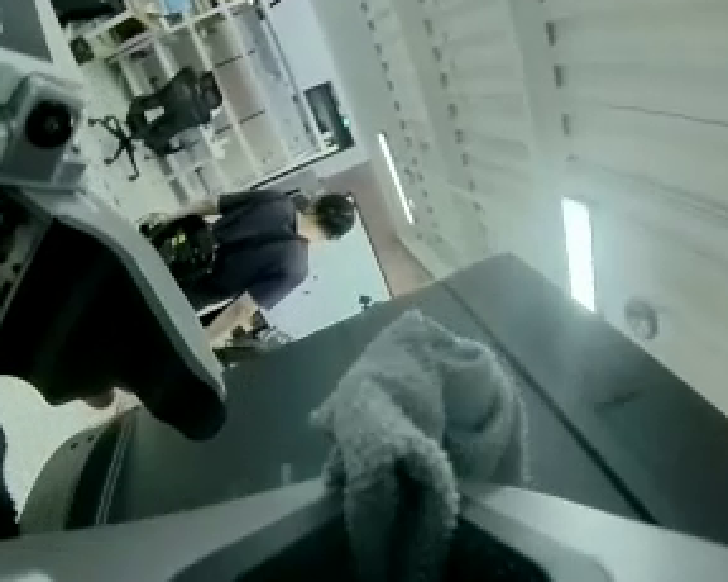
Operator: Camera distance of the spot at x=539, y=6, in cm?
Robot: 155.9
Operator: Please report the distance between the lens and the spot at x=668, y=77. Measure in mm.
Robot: 1111
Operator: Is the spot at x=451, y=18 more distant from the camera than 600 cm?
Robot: nope
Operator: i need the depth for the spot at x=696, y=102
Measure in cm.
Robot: 104.4
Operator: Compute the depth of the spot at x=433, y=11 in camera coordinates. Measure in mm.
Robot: 2600
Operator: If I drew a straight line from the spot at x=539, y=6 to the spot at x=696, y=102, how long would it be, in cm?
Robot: 98.6
